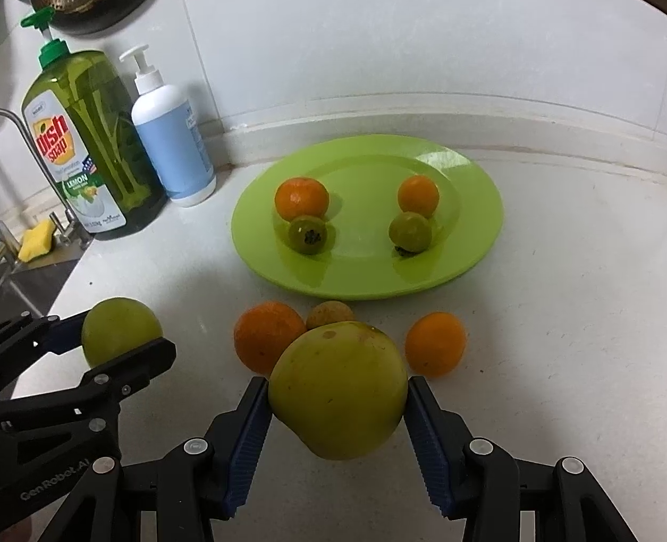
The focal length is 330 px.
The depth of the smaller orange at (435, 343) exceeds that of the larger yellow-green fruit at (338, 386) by sixty-one millimetres.
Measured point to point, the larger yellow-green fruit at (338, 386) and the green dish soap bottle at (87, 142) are three hundred twenty-one millimetres apart.
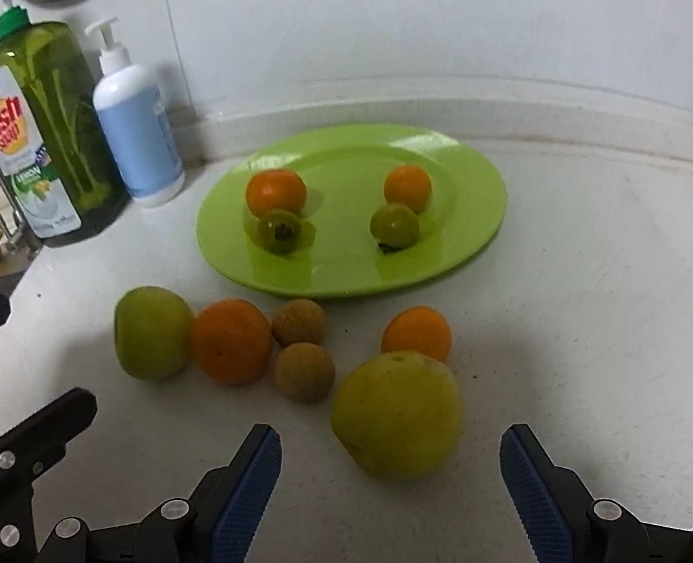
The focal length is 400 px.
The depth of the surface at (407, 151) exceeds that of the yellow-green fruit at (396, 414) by one hundred ninety-nine millimetres.
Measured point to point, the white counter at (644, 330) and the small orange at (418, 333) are one hundred forty millimetres apart.
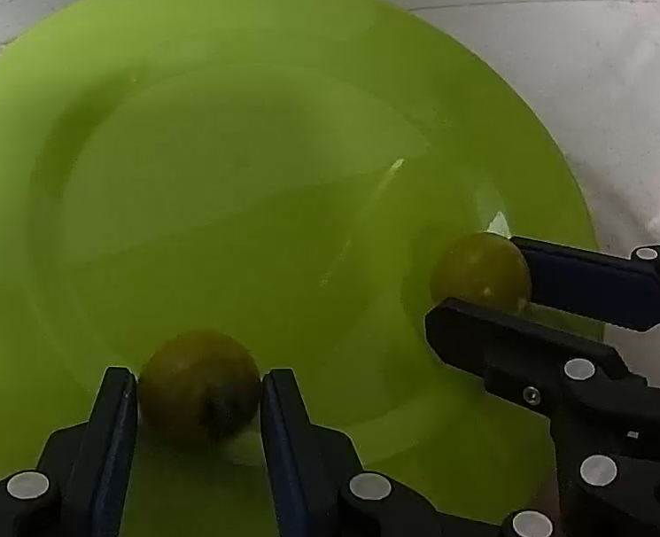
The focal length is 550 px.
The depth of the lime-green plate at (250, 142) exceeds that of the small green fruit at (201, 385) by sixty-seven millimetres.
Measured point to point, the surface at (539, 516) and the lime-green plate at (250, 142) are one hundred forty-three millimetres apart.
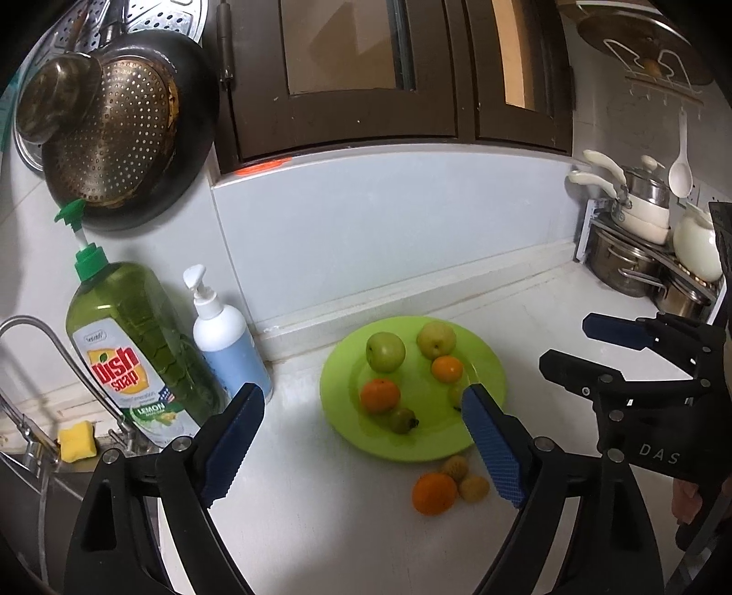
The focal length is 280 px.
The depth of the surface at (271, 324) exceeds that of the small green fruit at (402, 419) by one hundred six millimetres.
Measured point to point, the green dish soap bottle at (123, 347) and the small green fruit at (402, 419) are two hundred seventy millimetres apart.
